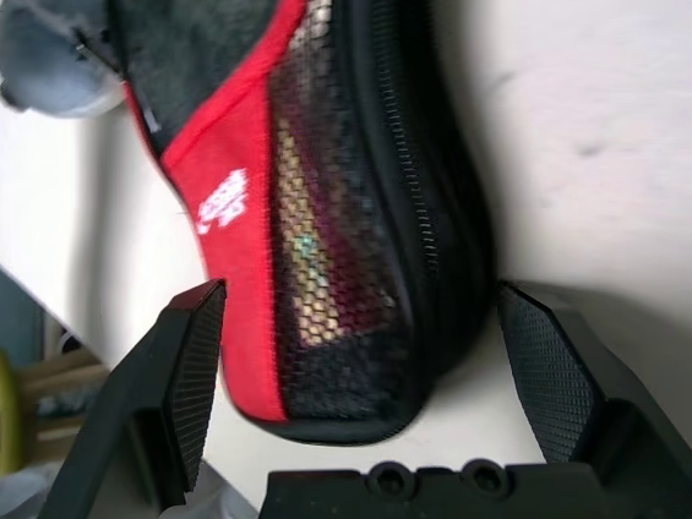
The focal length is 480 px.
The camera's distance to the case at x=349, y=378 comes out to 0.14 m.
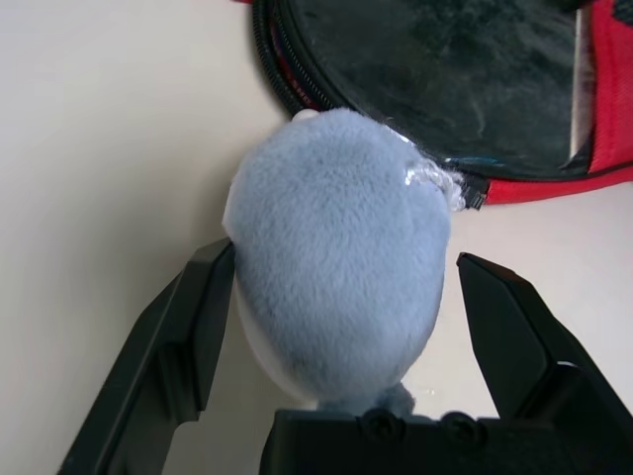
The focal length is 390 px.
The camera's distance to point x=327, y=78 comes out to 0.17 m.
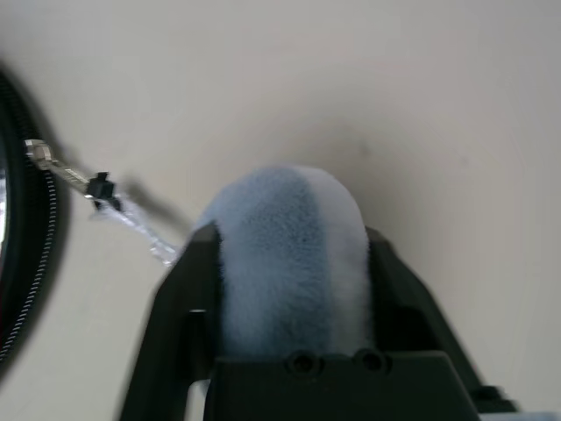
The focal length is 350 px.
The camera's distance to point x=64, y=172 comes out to 0.15 m.
